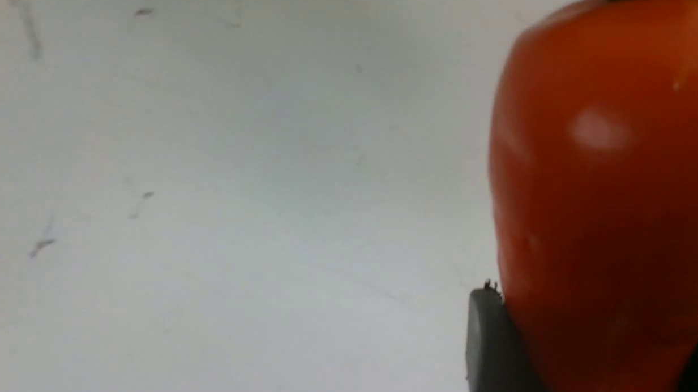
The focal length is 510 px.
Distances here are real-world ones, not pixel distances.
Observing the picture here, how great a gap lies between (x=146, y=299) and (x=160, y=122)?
0.083 m

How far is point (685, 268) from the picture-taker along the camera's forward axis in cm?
7.9

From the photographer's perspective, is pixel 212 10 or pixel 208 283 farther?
pixel 208 283

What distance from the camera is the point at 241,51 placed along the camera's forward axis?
0.177m

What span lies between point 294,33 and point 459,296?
115 mm

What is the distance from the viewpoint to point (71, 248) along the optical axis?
224 millimetres

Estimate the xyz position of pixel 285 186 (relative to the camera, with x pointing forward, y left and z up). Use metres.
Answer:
(0.195, 0.024, 0.004)

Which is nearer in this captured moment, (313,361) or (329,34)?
(329,34)

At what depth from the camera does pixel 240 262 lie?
212 millimetres

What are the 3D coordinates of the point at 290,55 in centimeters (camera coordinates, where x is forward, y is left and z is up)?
(17.4, 2.0, 4.7)

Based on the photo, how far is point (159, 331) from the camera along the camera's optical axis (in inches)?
9.23

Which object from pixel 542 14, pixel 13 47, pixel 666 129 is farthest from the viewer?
pixel 13 47

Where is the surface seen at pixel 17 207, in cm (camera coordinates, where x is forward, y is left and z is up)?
(22.1, 13.9, -0.5)

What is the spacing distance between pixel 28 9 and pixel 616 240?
20.0 cm

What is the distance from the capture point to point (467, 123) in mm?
172

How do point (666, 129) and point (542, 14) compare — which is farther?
point (542, 14)

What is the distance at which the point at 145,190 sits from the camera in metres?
0.207

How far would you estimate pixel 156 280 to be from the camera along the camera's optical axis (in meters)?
0.223

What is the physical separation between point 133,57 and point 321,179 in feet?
0.257

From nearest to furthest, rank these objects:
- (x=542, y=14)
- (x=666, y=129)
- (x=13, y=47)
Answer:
1. (x=666, y=129)
2. (x=542, y=14)
3. (x=13, y=47)

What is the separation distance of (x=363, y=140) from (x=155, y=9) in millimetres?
82

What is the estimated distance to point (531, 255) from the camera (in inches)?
3.54
